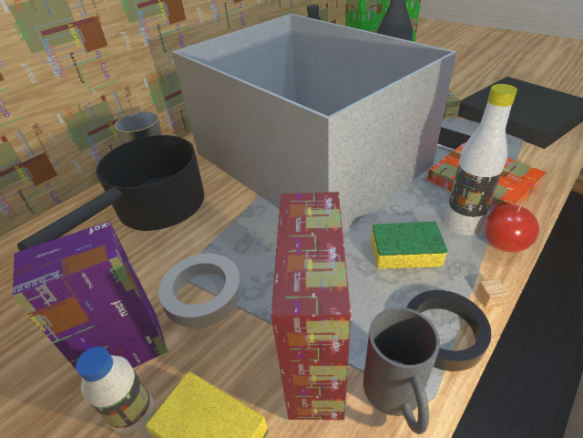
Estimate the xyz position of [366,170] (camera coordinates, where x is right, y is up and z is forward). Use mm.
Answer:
(118, 76, 612)

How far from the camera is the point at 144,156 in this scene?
76.9cm

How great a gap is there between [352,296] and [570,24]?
128.2cm

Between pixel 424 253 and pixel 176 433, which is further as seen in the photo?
pixel 424 253

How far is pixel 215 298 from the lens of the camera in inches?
21.11

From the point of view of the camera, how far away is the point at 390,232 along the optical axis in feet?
1.953

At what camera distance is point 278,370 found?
0.481 m

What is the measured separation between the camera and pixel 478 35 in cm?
133.5

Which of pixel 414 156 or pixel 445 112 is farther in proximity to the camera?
pixel 445 112

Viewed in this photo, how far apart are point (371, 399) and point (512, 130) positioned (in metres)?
0.678

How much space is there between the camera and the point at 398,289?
0.558 m

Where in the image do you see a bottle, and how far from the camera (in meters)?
(480, 165), 0.544 meters

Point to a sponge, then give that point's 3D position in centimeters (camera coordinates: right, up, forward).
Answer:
[204, 413], at (-9.2, -20.6, 41.3)

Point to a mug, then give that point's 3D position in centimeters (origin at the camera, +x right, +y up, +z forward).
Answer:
[393,379], at (9.9, -15.5, 38.0)

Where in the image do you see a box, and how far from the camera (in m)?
(311, 306), 0.307 m

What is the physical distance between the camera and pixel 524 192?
656 millimetres

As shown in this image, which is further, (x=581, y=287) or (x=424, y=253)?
(x=581, y=287)

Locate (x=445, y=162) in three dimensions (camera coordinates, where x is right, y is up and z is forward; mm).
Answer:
(291, 105, 736)

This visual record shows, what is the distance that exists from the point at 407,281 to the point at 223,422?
313 mm

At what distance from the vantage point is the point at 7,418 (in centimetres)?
45.8

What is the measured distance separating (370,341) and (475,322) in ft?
0.616
